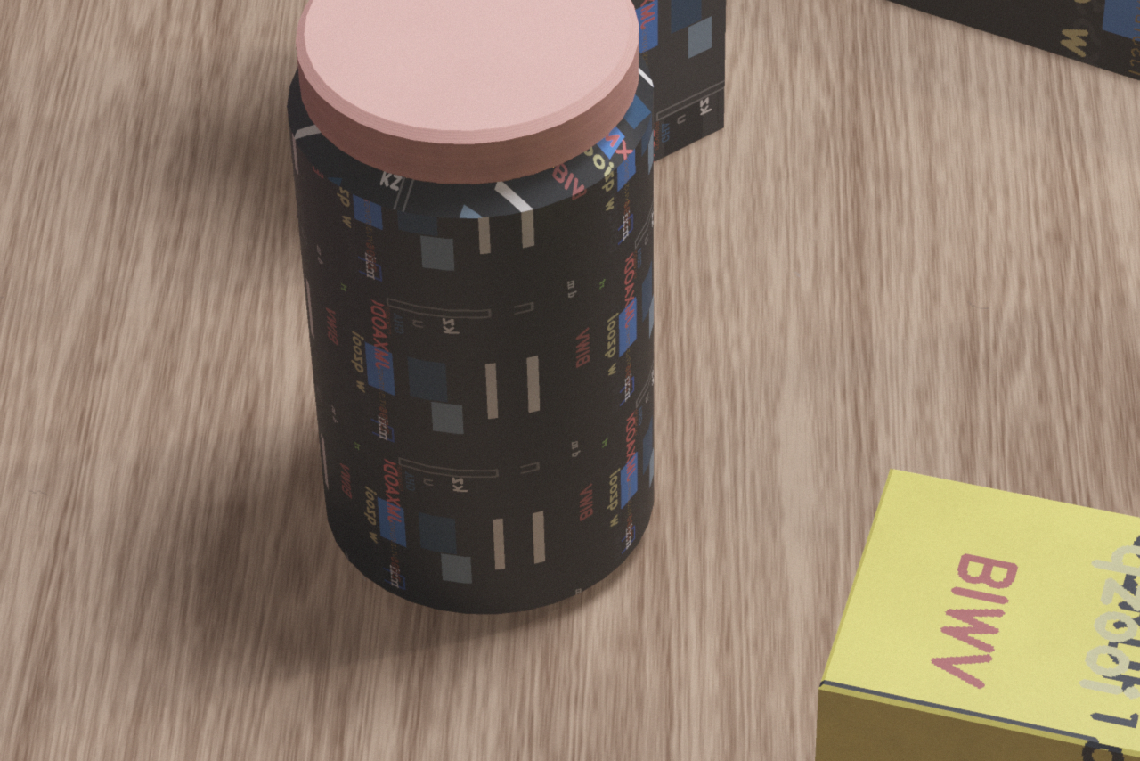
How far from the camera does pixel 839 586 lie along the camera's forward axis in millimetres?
841

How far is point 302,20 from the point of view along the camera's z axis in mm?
760

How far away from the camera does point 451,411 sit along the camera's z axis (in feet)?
2.565

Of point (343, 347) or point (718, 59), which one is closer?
point (343, 347)

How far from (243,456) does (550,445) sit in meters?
0.114

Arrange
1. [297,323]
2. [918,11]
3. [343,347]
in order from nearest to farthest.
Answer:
1. [343,347]
2. [297,323]
3. [918,11]

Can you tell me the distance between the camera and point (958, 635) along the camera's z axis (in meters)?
0.698

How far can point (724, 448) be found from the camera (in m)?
0.876

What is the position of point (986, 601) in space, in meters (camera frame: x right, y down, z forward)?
(0.085, 0.045, 0.704)

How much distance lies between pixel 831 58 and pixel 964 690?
1.105ft

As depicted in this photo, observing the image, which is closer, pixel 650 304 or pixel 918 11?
pixel 650 304

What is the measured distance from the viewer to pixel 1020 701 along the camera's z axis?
68.5cm

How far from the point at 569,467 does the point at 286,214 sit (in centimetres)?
17.4

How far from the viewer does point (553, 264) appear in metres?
0.756

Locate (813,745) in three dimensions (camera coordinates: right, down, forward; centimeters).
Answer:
(5.7, 8.5, 80.5)

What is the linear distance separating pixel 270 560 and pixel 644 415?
103 millimetres

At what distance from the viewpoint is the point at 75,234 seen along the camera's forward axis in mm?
939

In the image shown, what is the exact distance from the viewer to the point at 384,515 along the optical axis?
32.11 inches

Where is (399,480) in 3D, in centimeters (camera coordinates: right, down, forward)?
(-4.0, 2.3, 80.3)

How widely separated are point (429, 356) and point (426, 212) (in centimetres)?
4.2

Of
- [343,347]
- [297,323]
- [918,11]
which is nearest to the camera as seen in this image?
[343,347]

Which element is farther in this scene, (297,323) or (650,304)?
(297,323)

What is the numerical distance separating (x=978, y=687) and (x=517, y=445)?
0.478 ft
